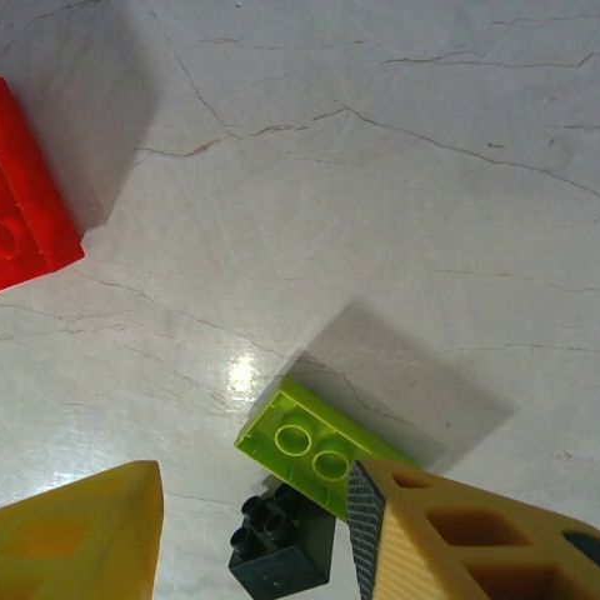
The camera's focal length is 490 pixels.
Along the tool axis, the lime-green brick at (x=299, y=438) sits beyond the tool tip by 0.069 meters.
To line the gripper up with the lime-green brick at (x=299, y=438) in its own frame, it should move 0.017 meters right and 0.050 meters down.
